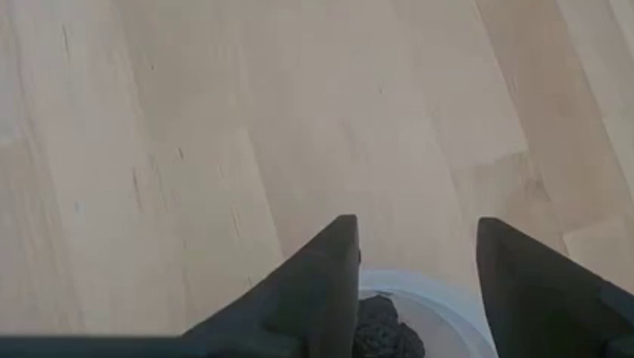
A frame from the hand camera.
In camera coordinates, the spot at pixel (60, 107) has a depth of 254 mm.
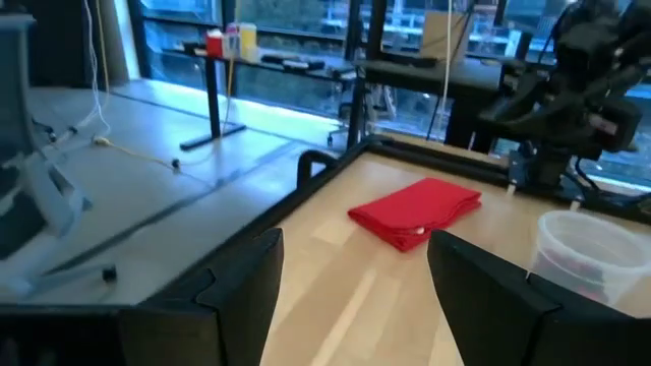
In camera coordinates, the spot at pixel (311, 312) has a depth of 348 mm.
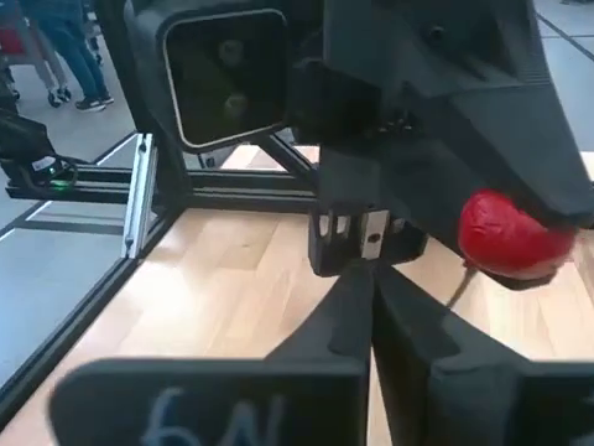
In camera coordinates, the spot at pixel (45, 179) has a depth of 621 mm.
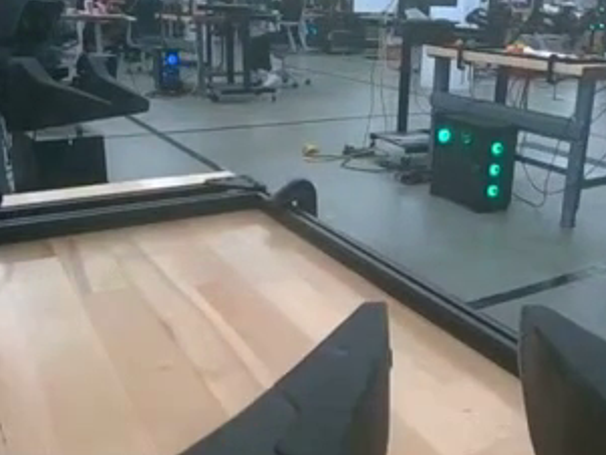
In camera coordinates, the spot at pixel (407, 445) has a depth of 395 mm.
